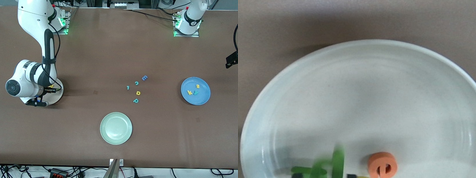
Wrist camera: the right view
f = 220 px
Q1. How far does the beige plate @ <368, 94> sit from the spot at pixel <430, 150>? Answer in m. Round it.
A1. Roughly 0.08 m

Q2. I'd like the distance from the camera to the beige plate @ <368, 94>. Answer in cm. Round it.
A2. Roughly 18 cm

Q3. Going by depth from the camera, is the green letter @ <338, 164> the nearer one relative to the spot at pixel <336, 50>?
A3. No

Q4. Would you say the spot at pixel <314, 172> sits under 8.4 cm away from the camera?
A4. No

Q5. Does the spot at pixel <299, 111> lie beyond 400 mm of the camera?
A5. No

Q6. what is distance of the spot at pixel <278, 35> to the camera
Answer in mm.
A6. Roughly 163 mm

